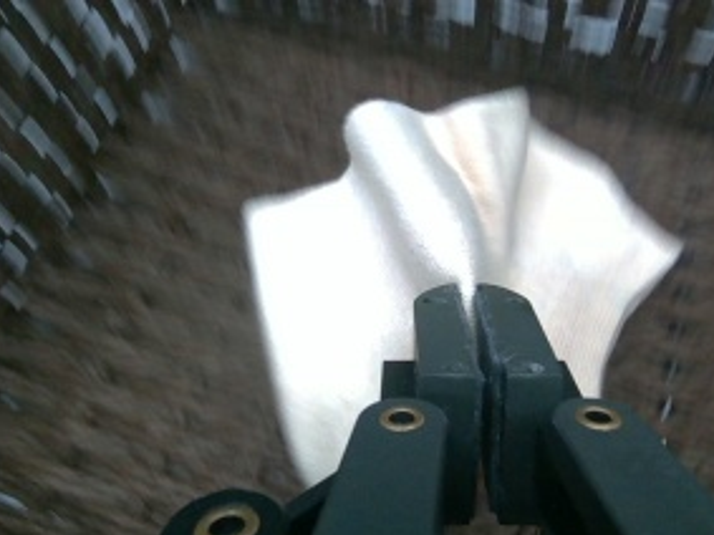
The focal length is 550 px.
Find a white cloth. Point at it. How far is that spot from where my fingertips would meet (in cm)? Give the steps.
Where the fingertips would meet: pixel (465, 334), depth ≈ 11.2 cm
White cloth: pixel (470, 203), depth ≈ 14.2 cm
Ahead = object depth − fingertip depth = 14.2 − 11.2 = 3.0 cm
Right of the fingertips ≈ 0.4 cm
Down from the fingertips ≈ -3.2 cm
Total distance = √(ahead² + right² + down²) = √(3.0² + 0.4² + (-3.2)²) = 4.4 cm
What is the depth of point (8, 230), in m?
0.148
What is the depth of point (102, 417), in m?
0.148
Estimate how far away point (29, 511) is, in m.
0.140
